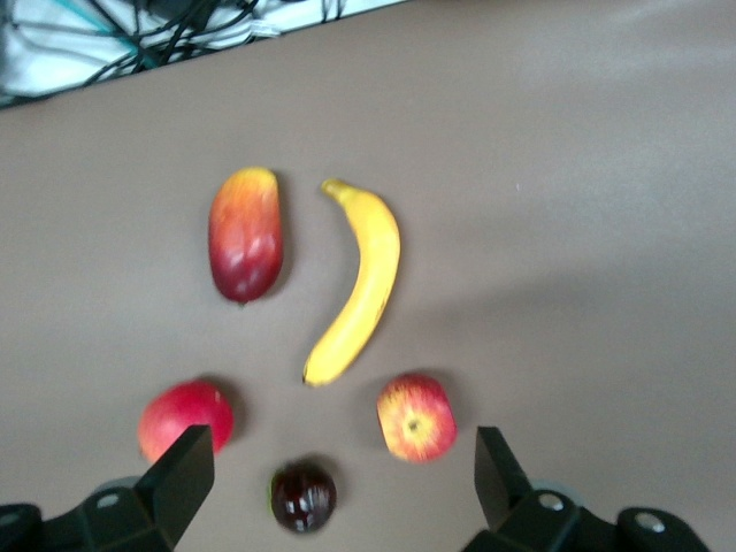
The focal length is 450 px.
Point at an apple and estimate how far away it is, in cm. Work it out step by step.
Location: (415, 415)
Opposite edges: (380, 428), (451, 407)
Span in the image = √((451 − 380)² + (428 − 407)²) = 74 px
True span ≈ 6.2 cm
Distance from the camera = focal length × true span / span in the image = 450 × 6.2 / 74 = 37.7 cm
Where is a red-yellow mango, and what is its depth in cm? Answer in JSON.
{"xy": [245, 232], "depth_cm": 37.9}
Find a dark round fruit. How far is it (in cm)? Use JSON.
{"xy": [303, 496], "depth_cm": 39.2}
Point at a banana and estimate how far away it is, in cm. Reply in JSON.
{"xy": [361, 282], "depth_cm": 39.3}
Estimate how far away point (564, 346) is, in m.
0.422
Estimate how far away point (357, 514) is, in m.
0.440
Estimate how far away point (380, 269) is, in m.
0.390
